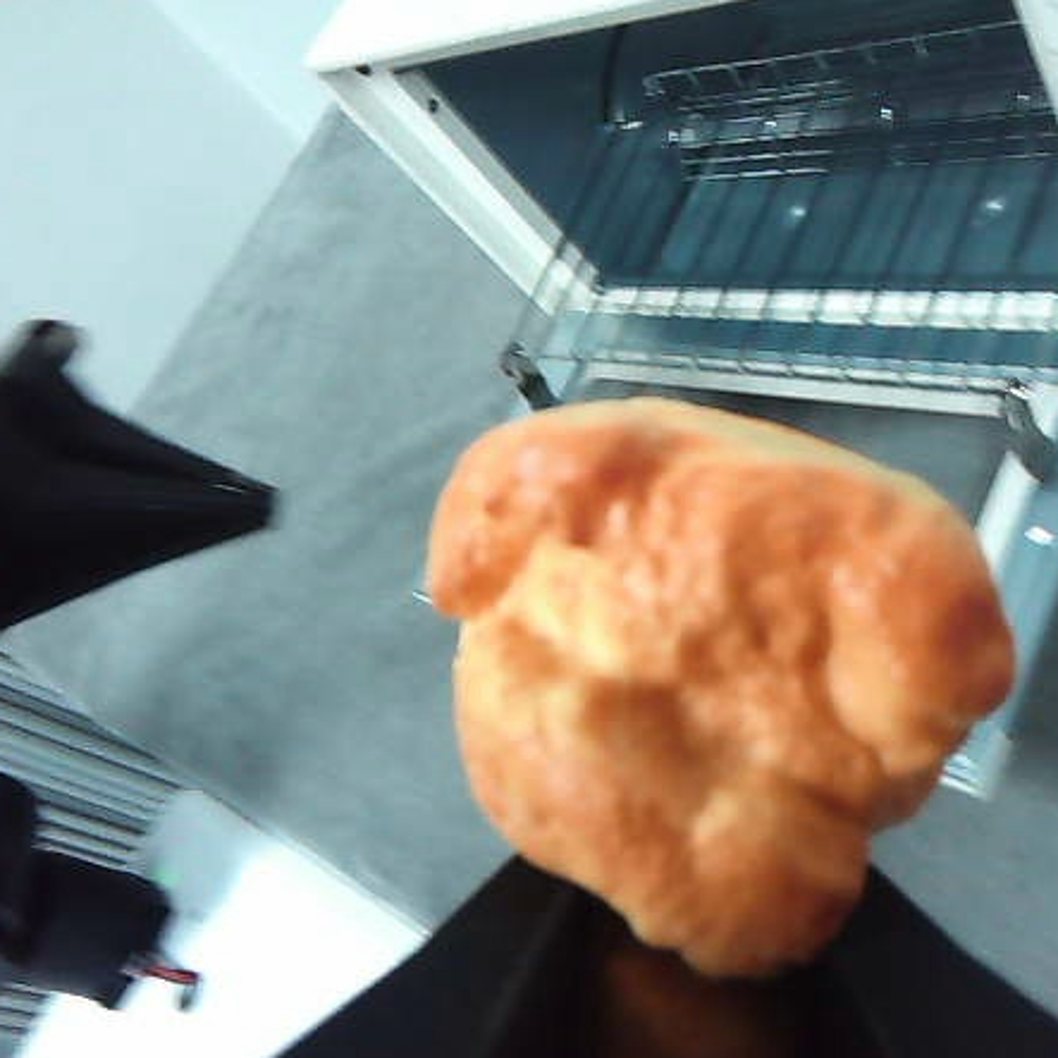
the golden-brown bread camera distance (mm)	81
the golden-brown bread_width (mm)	47
